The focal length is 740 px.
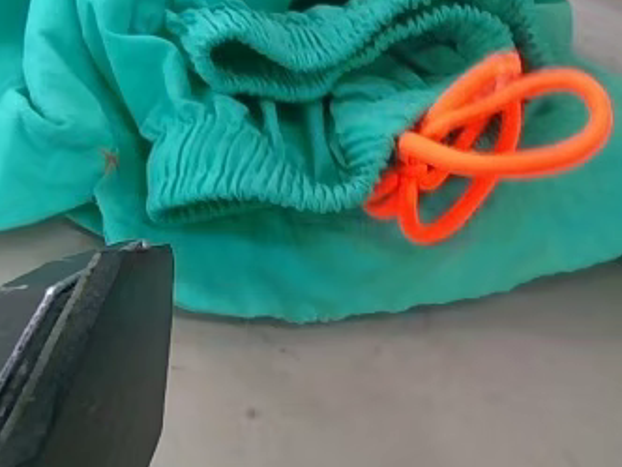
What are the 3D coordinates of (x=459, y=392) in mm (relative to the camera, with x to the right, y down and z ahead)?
(36, 38, 177)

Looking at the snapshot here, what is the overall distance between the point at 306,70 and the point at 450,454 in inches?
4.05

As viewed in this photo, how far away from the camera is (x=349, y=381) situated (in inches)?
6.89

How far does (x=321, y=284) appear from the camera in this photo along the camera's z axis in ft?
0.625

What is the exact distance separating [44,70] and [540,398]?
0.152m

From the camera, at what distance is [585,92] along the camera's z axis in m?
0.165

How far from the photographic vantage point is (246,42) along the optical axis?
0.640ft

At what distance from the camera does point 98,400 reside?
0.230ft

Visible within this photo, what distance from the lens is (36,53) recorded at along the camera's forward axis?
20.1 centimetres

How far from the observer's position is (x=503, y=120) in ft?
0.609

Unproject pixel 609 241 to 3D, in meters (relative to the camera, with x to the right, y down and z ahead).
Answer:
(0.080, 0.002, 0.195)

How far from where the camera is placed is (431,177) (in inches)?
7.03

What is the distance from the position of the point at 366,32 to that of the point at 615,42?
182mm

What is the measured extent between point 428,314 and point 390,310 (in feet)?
0.037

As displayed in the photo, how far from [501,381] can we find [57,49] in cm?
14.6

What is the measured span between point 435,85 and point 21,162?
0.107m

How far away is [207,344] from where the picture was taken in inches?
6.99

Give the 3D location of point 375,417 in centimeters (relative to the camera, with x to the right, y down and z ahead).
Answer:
(1.5, 4.2, 16.9)
